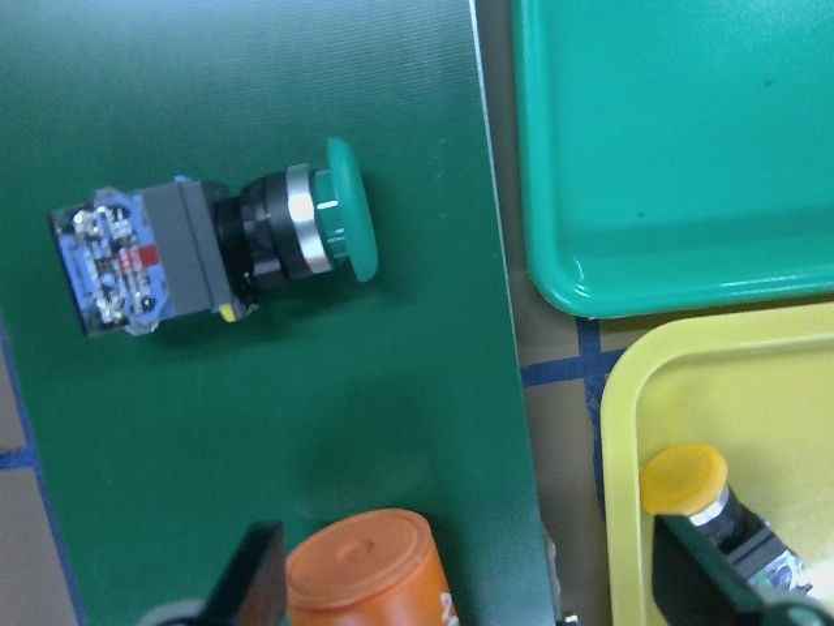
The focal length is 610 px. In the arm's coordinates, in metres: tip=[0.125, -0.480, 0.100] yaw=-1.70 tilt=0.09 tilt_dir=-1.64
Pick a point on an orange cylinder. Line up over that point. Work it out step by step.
Orange cylinder: pixel (372, 574)
Going straight down, the gripper lands at: (447, 482)
Offset right in the image ≈ -0.025 m
Offset up in the image ≈ -0.009 m
Image right, in the arm's axes = (cos(yaw), sin(yaw)) = (cos(-1.70), sin(-1.70)) = (-0.129, -0.992)
Image up, in the arm's axes = (-sin(yaw), cos(yaw)) = (0.992, -0.129)
Move = offset right · image right + offset up · image up = -0.025 · (-0.129, -0.992) + (-0.009) · (0.992, -0.129) = (-0.006, 0.026) m
New position = tip + move = (0.125, -0.480) + (-0.006, 0.026) = (0.119, -0.454) m
Length of the move = √((-0.006)² + 0.026²) = 0.027 m
Already lined up (within 0.02 m)? 0.027 ≥ 0.02, so no
